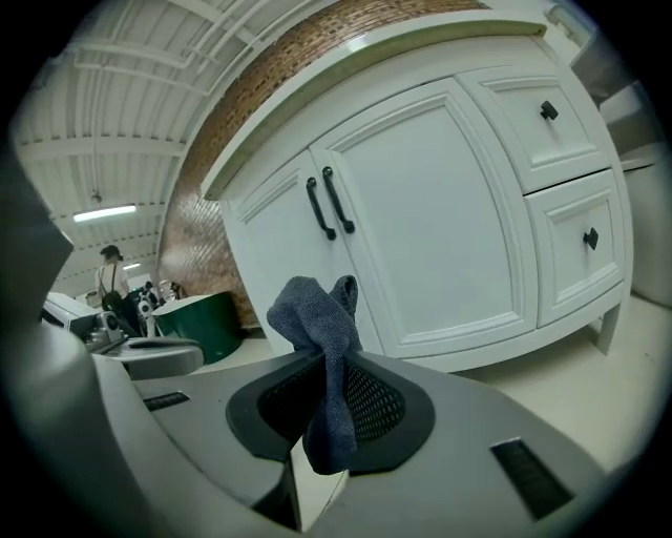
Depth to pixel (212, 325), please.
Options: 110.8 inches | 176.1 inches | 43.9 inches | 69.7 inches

43.9 inches

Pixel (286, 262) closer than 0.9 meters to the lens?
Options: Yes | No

Yes

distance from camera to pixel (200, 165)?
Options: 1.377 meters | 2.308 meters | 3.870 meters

1.377 meters

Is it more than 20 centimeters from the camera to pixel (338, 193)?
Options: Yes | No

Yes

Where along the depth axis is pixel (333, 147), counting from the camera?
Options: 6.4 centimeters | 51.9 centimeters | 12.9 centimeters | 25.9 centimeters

25.9 centimeters

